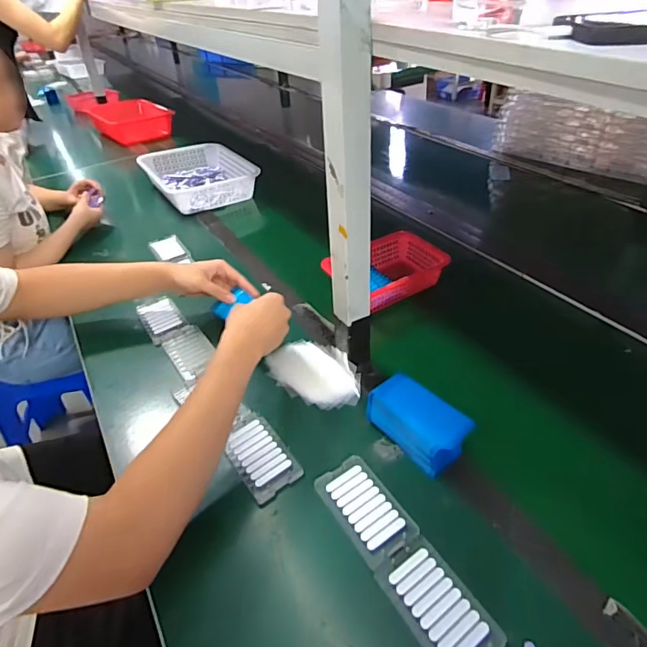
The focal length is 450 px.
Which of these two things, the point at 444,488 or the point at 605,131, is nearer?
the point at 444,488

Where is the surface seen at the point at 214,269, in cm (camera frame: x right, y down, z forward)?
(-19.6, -10.1, 82.0)

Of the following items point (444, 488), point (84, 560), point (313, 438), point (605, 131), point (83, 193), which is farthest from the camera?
point (605, 131)

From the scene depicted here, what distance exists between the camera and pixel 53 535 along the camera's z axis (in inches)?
16.54

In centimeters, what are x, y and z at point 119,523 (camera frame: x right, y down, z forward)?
(-18.9, 18.4, 44.7)

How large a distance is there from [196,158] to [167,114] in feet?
1.561

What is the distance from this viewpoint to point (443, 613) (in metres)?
0.463

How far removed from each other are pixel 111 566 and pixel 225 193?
3.372 ft

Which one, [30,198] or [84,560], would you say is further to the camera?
[30,198]

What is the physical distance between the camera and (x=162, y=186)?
1.283 metres

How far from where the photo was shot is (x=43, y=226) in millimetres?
1100

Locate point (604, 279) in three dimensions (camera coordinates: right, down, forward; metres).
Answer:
(0.837, -0.133, 1.291)

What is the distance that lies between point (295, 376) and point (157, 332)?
0.279 metres

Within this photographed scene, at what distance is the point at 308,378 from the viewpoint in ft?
2.374

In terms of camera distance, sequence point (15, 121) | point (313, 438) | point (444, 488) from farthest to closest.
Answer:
point (15, 121), point (313, 438), point (444, 488)

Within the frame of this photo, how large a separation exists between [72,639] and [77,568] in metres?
0.294

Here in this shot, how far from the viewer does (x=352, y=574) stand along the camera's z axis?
51.6cm

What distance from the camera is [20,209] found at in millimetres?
1036

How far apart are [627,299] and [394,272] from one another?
2.420ft

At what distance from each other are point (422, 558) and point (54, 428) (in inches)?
60.23

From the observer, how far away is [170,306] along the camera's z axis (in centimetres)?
88.3

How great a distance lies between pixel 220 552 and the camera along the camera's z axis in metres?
0.537
